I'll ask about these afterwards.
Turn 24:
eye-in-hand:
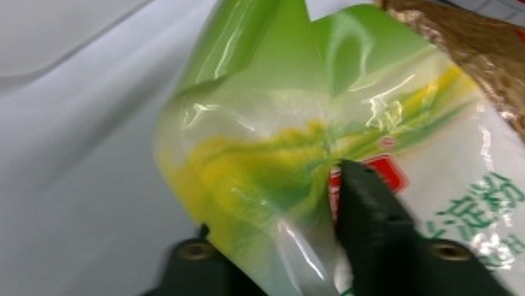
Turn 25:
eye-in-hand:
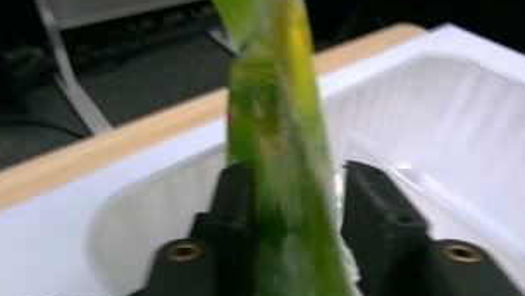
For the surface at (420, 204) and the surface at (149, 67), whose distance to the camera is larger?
The surface at (149, 67)
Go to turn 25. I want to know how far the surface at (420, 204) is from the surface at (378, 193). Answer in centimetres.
~20.6 centimeters
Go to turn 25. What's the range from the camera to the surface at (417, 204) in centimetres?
~26.8 centimeters
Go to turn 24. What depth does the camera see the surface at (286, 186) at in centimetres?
~8.8 centimeters
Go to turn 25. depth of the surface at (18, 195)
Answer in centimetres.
~26.3 centimeters
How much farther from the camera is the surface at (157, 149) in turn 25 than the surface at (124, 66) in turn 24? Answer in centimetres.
16.8 centimeters
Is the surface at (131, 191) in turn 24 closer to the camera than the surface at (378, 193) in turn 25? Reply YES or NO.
NO
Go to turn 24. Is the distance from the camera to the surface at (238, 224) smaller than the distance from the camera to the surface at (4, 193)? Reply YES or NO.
YES
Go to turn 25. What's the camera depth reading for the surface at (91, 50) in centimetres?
~173.3 centimeters
